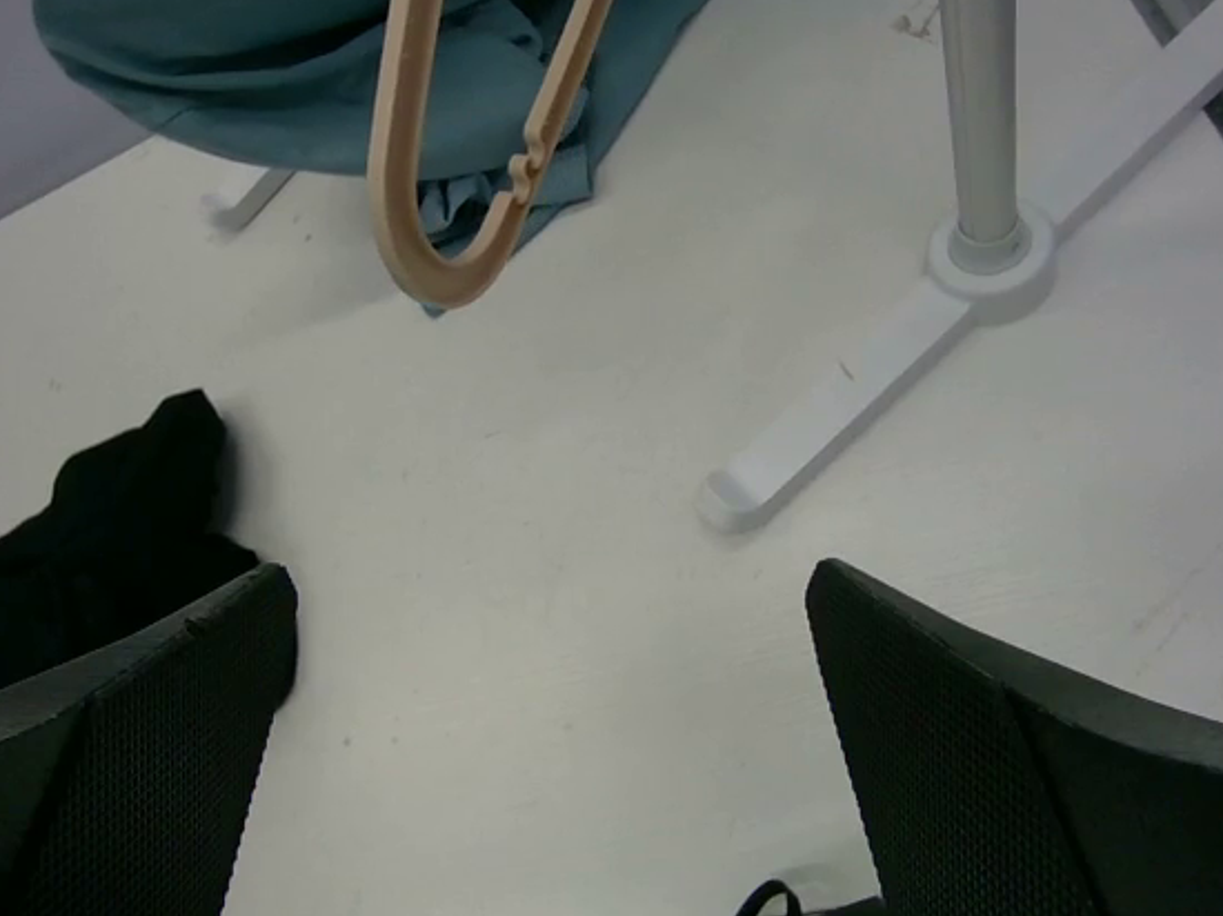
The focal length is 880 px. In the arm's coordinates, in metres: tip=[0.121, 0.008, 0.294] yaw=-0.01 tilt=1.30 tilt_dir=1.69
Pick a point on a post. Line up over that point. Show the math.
Post: pixel (975, 98)
Going straight down, the gripper lands at: (831, 724)
Gap right in the image ≈ 0.098 m
Gap up in the image ≈ 0.207 m
Image right, in the arm's axes = (cos(yaw), sin(yaw)) = (cos(-0.01), sin(-0.01)) = (1.000, -0.010)
Image up, in the arm's axes = (-sin(yaw), cos(yaw)) = (0.010, 1.000)
Move = gap right × image right + gap up × image up = 0.098 × (1.000, -0.010) + 0.207 × (0.010, 1.000) = (0.100, 0.206) m
New position = tip + move = (0.121, 0.008) + (0.100, 0.206) = (0.221, 0.214) m
Distance to move = √(0.100² + 0.206²) = 0.229 m
Lined up before the move (within 0.02 m)? 0.229 ≥ 0.02, so no
